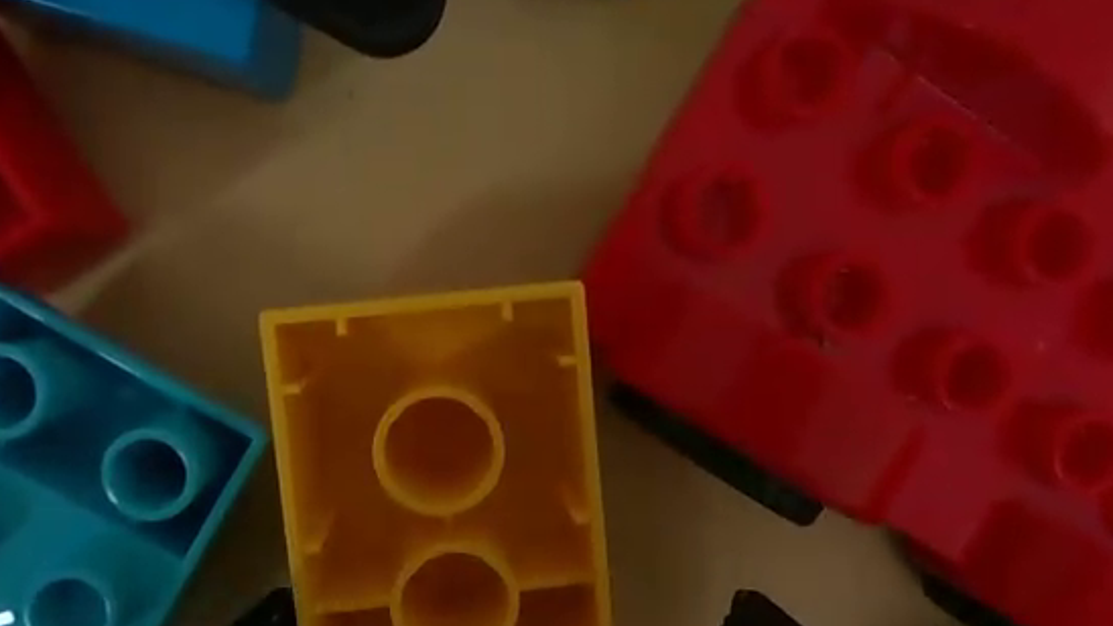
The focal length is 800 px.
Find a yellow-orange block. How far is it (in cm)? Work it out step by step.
Position in the image: (433, 419)
Opposite edges: (296, 583), (603, 552)
Size in pixels = √((603 - 296)² + (583 - 552)²) = 309 px
Real size ≈ 3.1 cm
Depth = focal length × real size / size in pixels = 800 × 3.1 / 309 = 8.0 cm
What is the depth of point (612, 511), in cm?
10.6
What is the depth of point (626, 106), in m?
0.102
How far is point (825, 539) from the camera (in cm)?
10.8
